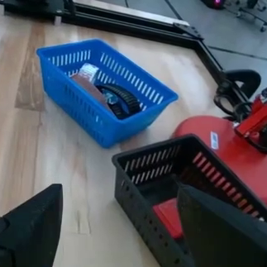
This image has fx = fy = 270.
Query: How far back from the lens is the blue tray at <78, 100>? Use cm.
Result: 30.8 cm
Query: Range to the red block at <169, 216>? Use cm.
Result: 25.2 cm
Query: Is the arm lined up on the blue tray at <78, 100>, give or take 1.8 cm? (yes/no)
Result: no
